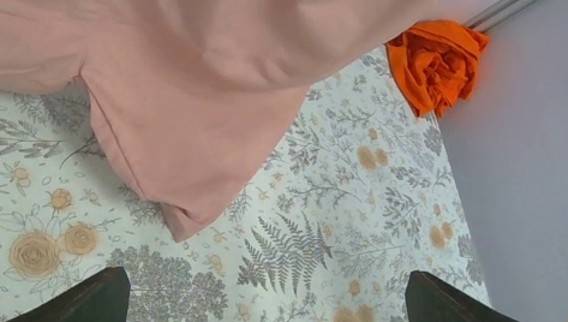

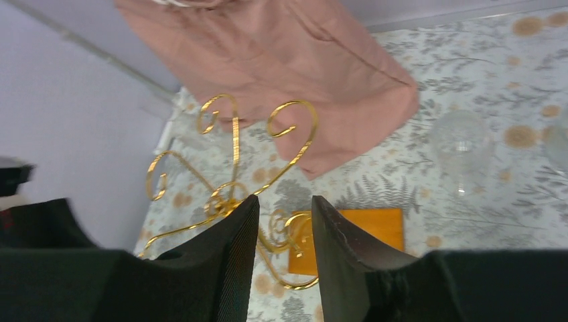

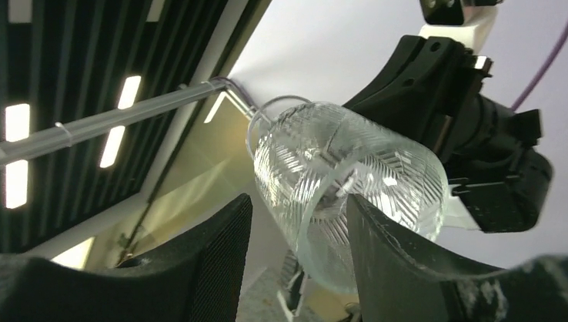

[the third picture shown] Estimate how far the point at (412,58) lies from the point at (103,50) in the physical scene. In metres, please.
The 3D distance between the point at (103,50) and the point at (412,58) comes to 2.332 meters.

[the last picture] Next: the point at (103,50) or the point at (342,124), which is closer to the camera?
Between the point at (103,50) and the point at (342,124), the one that comes first in depth is the point at (342,124).

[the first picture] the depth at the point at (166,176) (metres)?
Along the camera's viewing axis, the point at (166,176) is 0.476 meters out.

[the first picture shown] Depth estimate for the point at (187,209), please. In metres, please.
The camera sees the point at (187,209) at a depth of 0.486 meters.

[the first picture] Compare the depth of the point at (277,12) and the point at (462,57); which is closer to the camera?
In the comparison between the point at (277,12) and the point at (462,57), the closer to the camera is the point at (277,12).

